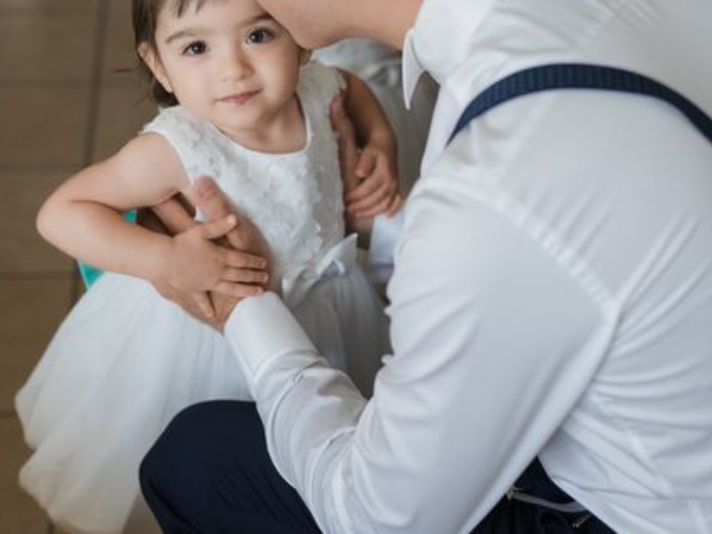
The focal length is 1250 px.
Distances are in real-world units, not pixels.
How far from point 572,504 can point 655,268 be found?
0.39m

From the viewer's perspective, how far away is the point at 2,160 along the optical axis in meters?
2.81

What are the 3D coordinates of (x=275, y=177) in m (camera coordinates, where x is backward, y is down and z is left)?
(-1.59, -0.11, 0.10)

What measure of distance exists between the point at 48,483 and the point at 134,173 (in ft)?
1.56

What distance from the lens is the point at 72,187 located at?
1.54 m

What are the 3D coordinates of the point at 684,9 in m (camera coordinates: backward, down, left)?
(-1.09, -0.22, -0.28)

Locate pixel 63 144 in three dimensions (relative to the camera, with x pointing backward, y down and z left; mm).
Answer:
(-2868, -281, 674)

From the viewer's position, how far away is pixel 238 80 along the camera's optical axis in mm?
1504

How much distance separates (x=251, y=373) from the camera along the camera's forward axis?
136 centimetres

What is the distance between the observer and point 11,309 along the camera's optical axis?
2.38 meters

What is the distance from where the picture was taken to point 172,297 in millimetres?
1517

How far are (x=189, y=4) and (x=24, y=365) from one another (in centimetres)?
100

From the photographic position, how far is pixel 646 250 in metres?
0.97

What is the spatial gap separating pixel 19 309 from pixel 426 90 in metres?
0.88

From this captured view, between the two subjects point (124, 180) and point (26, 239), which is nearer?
point (124, 180)

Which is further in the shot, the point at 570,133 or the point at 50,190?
the point at 50,190

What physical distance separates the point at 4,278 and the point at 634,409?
1.68 meters

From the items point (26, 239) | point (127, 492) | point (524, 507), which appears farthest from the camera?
point (26, 239)

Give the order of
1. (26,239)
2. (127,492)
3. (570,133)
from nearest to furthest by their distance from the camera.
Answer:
(570,133) < (127,492) < (26,239)

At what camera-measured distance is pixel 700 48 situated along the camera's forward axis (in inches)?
42.0

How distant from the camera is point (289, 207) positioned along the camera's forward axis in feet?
5.25

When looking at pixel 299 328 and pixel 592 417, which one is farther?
pixel 299 328

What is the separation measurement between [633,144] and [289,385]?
0.49m
